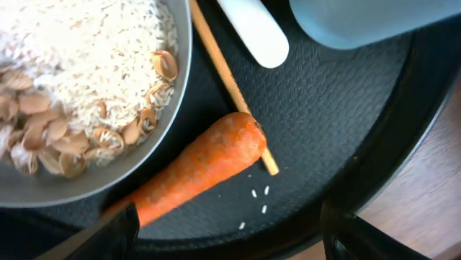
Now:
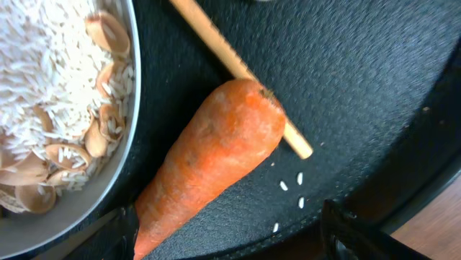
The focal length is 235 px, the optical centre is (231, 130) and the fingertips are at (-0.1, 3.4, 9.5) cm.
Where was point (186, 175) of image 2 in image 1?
[196, 166]
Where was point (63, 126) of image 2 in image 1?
[114, 117]
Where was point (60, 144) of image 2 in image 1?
[105, 128]
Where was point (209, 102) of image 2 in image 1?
[221, 122]
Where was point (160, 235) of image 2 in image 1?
[162, 208]
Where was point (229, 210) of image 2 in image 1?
[209, 205]
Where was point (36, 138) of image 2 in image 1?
[93, 120]
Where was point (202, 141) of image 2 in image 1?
[213, 146]
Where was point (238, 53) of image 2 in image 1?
[243, 95]
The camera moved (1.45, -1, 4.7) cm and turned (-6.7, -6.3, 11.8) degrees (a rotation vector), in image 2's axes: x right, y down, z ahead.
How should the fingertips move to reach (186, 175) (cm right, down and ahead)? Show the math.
Same point in image 1: (196, 166)
Lens distortion: small
Corrected for the turn = (196, 166) rotated by (6.7, 6.3, -11.8) degrees = (227, 142)
Parallax in x = 227 − 186 = 41 px
Pixels from centre = 227 − 231 = -4 px
Depth = (focal length × move right − pixels from centre × move ahead) / parallax = (235 × 1.45 − (-4) × 4.7) / 41 = (340.75 − (-18.8)) / 41 = 359.55 / 41 = 8.8 cm
Right of the camera = (x − centre x) × depth / focal length = (186 − 231) × 8.8 / 235 = -1.7 cm
Down from the camera = (y − centre y) × depth / focal length = (175 − 130) × 8.8 / 235 = 1.7 cm
From the fingertips = (right, down, depth) − fingertips = (-1.7, 1.7, 8.8) − (-0.1, 3.4, 9.5) = (-1.6, -1.7, -0.7) cm
Between the fingers? no
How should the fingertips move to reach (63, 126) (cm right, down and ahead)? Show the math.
Same point in image 1: (114, 117)
Lens distortion: small
Corrected for the turn = (114, 117) rotated by (6.7, 6.3, -11.8) degrees = (141, 111)
Parallax in x = 141 − 63 = 78 px
Pixels from centre = 141 − 231 = -90 px
Depth = (focal length × move right − pixels from centre × move ahead) / parallax = (235 × 1.45 − (-90) × 4.7) / 78 = (340.75 − (-423)) / 78 = 763.75 / 78 = 9.8 cm
Right of the camera = (x − centre x) × depth / focal length = (63 − 231) × 9.8 / 235 = -7.0 cm
Down from the camera = (y − centre y) × depth / focal length = (126 − 130) × 9.8 / 235 = -0.2 cm
From the fingertips = (right, down, depth) − fingertips = (-7.0, -0.2, 9.8) − (-0.1, 3.4, 9.5) = (-6.9, -3.6, 0.3) cm
Between the fingers? no
